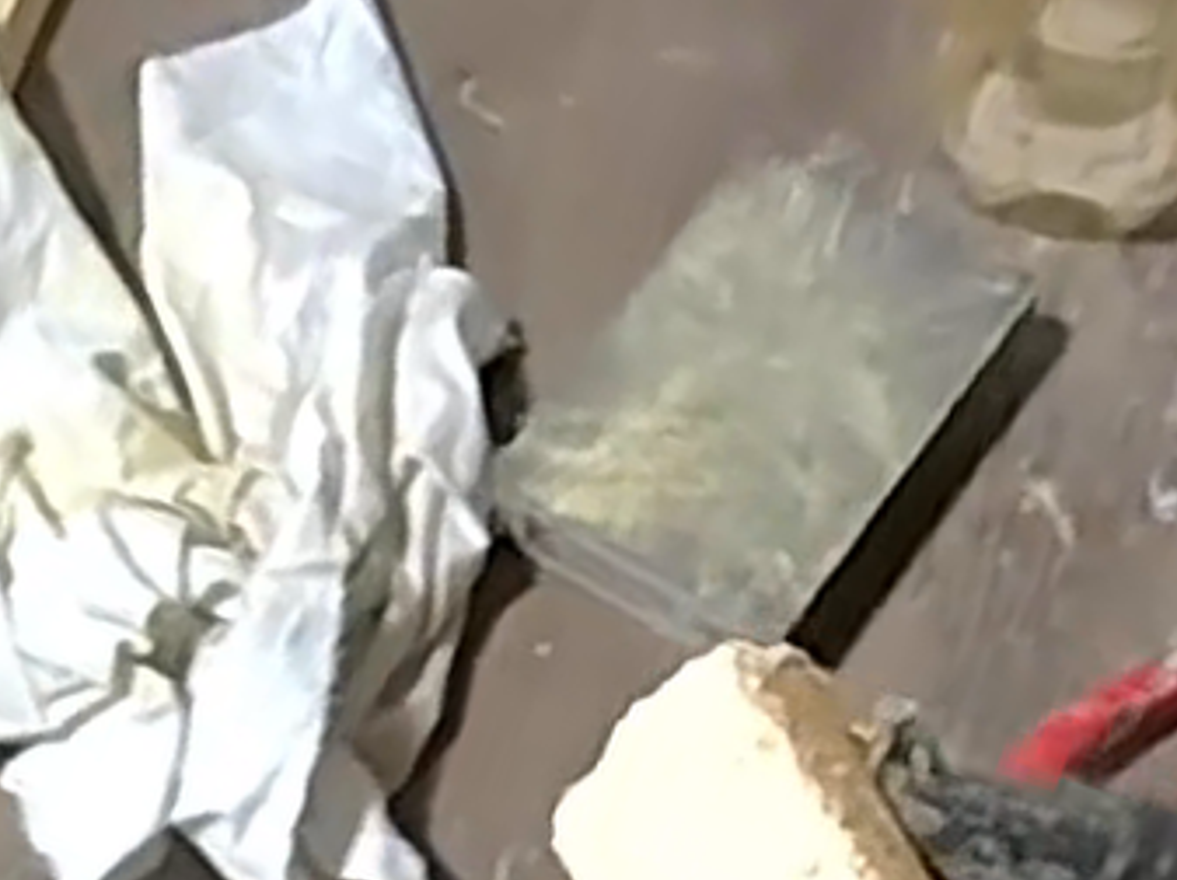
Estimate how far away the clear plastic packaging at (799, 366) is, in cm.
46.9
